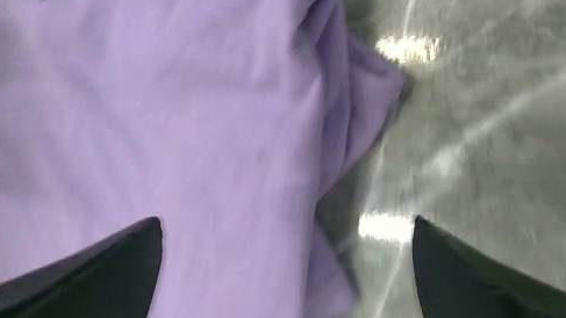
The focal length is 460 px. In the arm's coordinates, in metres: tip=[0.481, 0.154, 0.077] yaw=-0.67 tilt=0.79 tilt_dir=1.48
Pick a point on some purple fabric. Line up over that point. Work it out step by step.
Purple fabric: pixel (205, 96)
Going straight down, the gripper lands at: (361, 184)
Gap right in the picture: about -0.063 m
Gap up in the picture: about 0.038 m
Picture right, in the arm's axes = (cos(yaw), sin(yaw)) = (cos(-0.67), sin(-0.67)) = (0.784, -0.621)
Picture up, in the arm's axes = (-sin(yaw), cos(yaw)) = (0.621, 0.784)
Move = gap right * picture right + gap up * picture up = -0.063 * (0.784, -0.621) + 0.038 * (0.621, 0.784) = (-0.026, 0.069) m
Target = tip + move = (0.481, 0.154) + (-0.026, 0.069) = (0.455, 0.223) m
Length of the move = sqrt((-0.026)^2 + 0.069^2) = 0.074 m
Lined up before the move (within 0.02 m)? 0.074 >= 0.02, so no
